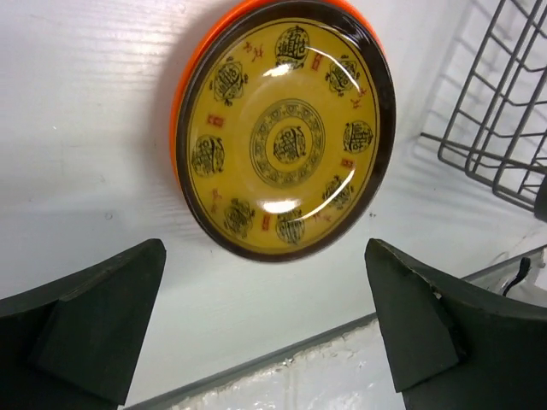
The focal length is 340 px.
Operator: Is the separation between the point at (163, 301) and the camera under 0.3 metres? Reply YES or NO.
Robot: YES
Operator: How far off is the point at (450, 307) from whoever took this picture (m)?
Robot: ~0.077 metres
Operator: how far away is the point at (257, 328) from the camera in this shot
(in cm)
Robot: ~26.4 centimetres
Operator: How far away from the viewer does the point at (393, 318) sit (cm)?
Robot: ~11.5 centimetres
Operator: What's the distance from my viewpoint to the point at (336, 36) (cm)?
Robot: ~18.3 centimetres
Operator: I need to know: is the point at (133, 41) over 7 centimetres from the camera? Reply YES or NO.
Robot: YES
